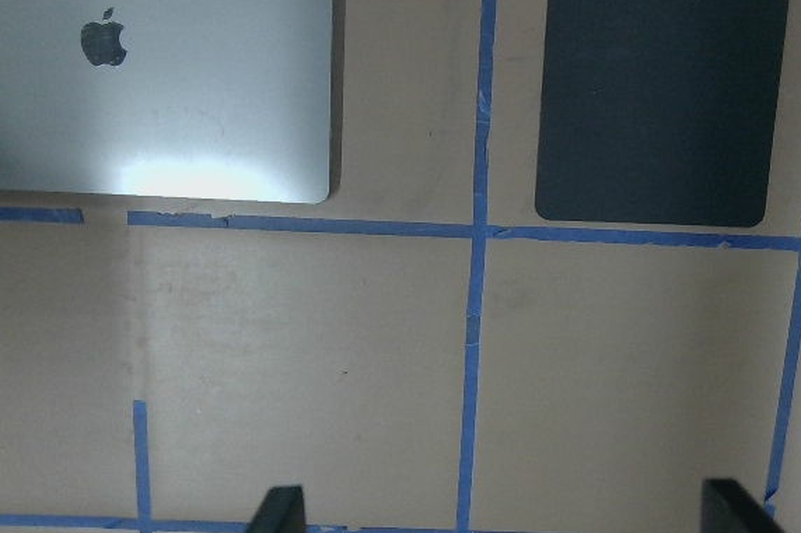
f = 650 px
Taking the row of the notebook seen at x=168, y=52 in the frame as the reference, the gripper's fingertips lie below it.
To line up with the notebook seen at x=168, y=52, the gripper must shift left.
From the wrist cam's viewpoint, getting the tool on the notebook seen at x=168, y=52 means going up.
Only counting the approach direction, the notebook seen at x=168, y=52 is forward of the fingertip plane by 29 centimetres.
